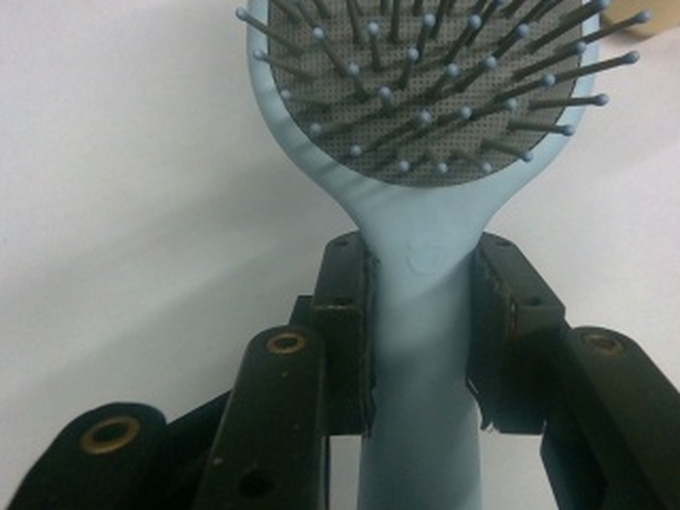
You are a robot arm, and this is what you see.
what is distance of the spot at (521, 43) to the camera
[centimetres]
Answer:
8.3 centimetres
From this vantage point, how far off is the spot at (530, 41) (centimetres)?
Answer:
8.3 centimetres
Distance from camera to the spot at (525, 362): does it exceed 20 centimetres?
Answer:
nope
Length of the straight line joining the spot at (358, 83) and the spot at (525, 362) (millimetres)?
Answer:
53 millimetres
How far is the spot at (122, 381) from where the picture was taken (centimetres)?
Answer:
15.5 centimetres
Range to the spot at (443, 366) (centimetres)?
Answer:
8.6 centimetres
